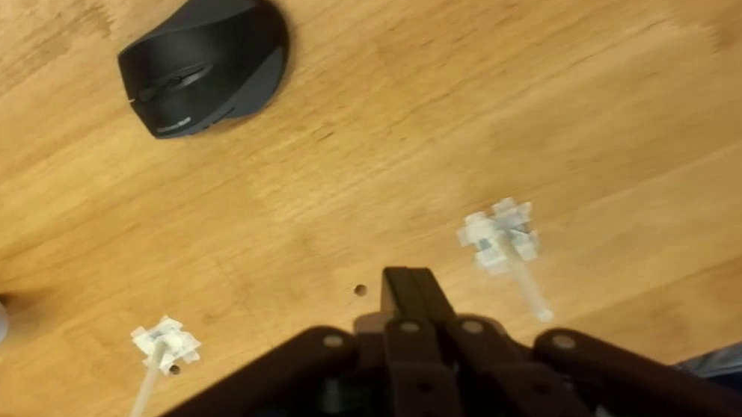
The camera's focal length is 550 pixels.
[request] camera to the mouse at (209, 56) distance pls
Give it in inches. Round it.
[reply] 12 inches
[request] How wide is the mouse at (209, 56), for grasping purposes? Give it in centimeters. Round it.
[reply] 7 centimeters
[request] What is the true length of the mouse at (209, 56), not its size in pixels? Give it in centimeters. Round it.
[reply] 10 centimeters
